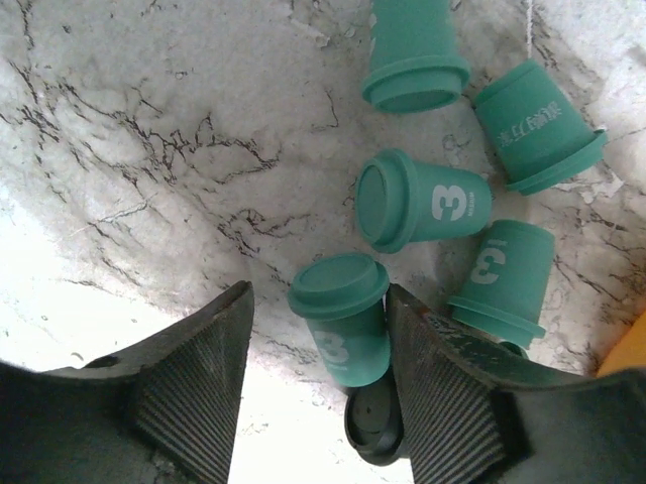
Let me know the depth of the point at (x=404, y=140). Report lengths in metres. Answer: 0.155 m
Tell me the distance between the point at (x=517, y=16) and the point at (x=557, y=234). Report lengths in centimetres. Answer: 9.2 cm
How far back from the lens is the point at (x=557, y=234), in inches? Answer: 6.8 in
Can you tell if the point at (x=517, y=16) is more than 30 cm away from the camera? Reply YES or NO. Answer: NO
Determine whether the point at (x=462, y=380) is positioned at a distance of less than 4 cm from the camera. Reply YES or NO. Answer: NO
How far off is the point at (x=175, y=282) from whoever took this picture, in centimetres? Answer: 15.0 cm
